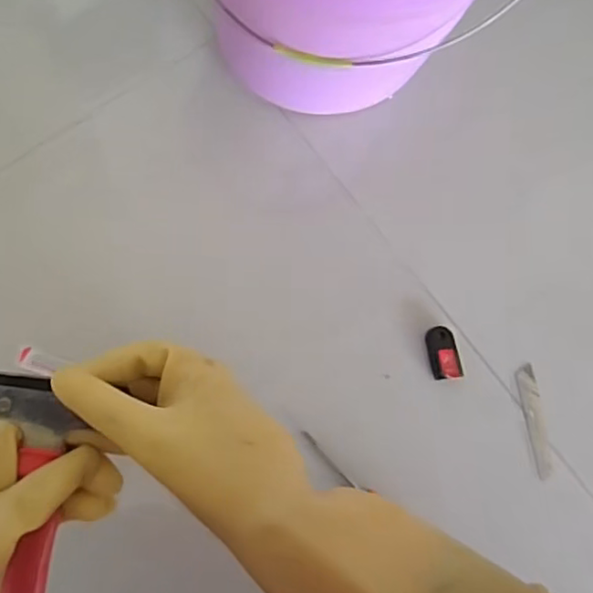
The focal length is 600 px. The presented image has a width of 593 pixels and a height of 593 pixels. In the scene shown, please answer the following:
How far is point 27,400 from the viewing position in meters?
0.330

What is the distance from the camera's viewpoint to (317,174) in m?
0.665

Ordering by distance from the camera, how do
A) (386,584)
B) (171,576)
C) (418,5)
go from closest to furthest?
(386,584) < (418,5) < (171,576)

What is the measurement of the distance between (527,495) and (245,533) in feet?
1.351

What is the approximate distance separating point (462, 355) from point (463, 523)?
0.155 m

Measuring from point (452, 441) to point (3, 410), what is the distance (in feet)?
1.431

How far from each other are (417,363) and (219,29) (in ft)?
1.369

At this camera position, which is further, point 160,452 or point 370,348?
point 370,348

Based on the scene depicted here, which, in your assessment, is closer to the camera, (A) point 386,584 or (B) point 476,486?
(A) point 386,584

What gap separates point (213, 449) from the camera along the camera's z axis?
1.042ft

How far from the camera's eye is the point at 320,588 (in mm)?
305

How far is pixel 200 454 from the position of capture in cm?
31.6

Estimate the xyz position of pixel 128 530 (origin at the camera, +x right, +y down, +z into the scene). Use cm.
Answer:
(-17.4, 23.3, 60.8)

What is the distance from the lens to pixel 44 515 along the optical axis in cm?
31.6

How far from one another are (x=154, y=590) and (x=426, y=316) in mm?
384

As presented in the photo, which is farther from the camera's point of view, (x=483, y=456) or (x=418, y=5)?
(x=483, y=456)

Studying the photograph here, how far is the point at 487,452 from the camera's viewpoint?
0.635 meters

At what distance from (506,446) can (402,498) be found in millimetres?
115

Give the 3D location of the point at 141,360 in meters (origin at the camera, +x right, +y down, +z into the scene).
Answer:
(-0.092, 0.036, 0.342)

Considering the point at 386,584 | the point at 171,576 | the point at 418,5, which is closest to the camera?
the point at 386,584

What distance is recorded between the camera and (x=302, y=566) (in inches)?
12.00

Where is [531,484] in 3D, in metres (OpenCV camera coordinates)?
(0.213, 0.174, 0.644)

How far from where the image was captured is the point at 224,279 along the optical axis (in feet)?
2.161
